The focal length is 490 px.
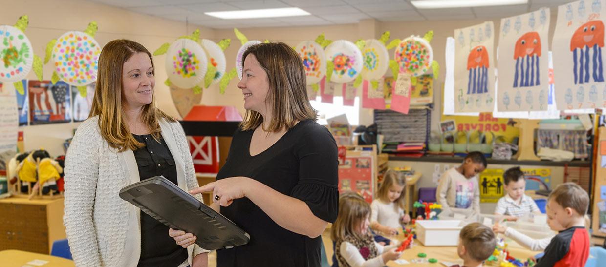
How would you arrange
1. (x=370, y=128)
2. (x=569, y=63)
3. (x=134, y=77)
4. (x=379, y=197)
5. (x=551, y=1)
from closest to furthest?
(x=134, y=77), (x=569, y=63), (x=379, y=197), (x=551, y=1), (x=370, y=128)

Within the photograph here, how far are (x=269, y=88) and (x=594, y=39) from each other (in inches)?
66.2

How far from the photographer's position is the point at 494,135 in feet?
20.1

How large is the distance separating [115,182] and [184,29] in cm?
565

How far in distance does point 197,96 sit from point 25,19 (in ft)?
13.8

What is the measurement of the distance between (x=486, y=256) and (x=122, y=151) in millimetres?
1882

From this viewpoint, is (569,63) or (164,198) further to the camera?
(569,63)

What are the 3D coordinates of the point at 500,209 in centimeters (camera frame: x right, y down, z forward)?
(159, 61, 393)

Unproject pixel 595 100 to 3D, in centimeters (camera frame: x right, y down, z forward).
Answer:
(129, -15, 215)

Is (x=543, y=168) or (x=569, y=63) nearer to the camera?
(x=569, y=63)

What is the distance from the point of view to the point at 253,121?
138cm

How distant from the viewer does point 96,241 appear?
4.86 feet

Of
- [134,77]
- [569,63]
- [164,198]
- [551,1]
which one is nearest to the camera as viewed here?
[164,198]

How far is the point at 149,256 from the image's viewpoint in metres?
1.56

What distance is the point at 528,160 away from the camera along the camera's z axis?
18.8ft

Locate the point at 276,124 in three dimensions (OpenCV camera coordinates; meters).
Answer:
(-0.07, -0.02, 1.23)

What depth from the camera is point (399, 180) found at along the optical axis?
3547 millimetres

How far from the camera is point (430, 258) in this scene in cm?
278

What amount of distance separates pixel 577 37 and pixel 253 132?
1.70m

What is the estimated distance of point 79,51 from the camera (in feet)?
10.0

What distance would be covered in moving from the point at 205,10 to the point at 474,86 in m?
3.59

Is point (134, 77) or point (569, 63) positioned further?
point (569, 63)

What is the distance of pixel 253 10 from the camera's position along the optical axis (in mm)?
5641
